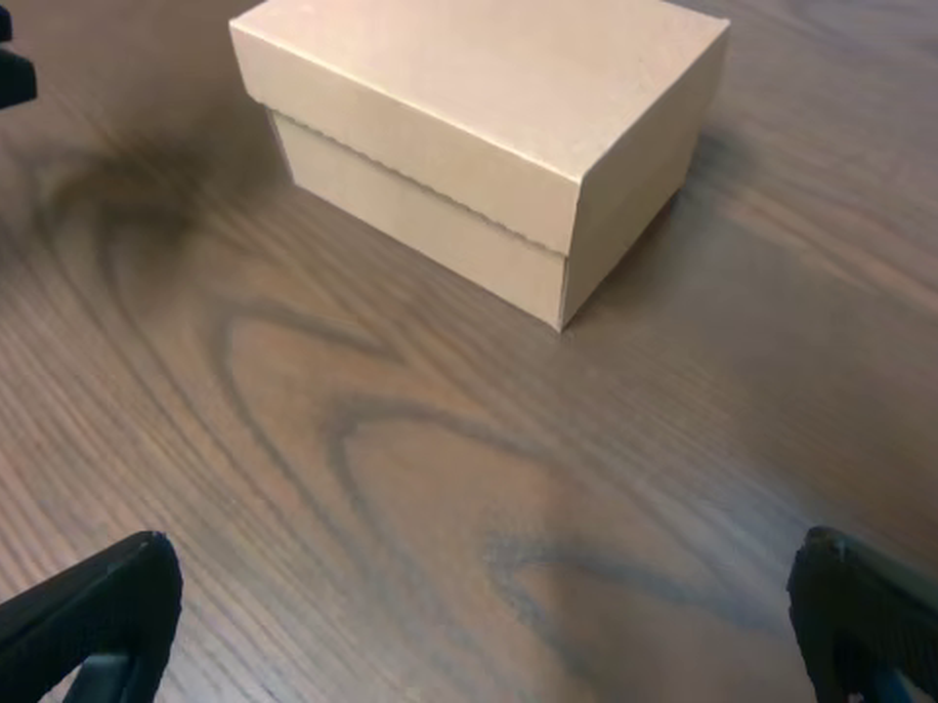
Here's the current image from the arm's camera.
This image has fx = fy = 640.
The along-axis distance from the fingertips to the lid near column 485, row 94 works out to 8 in.
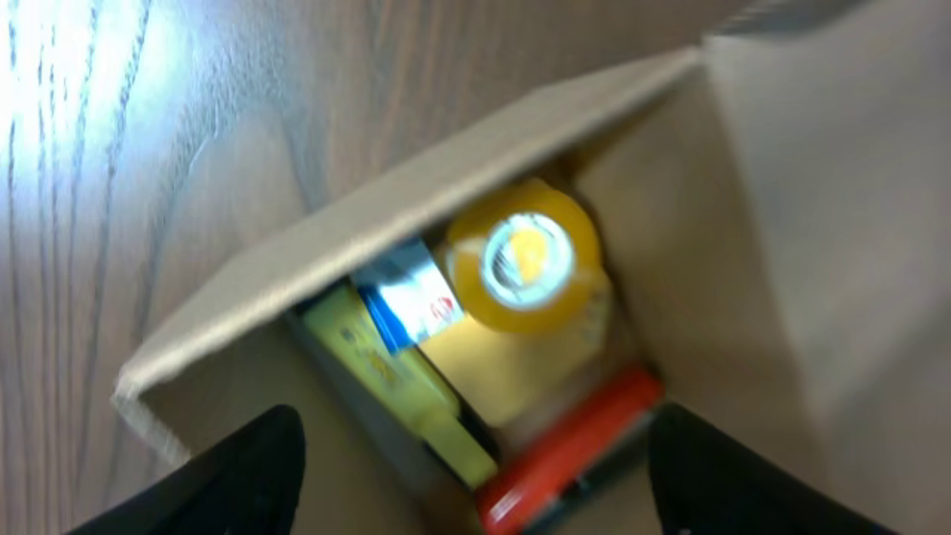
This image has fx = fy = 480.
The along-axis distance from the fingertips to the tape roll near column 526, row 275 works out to 4 in.
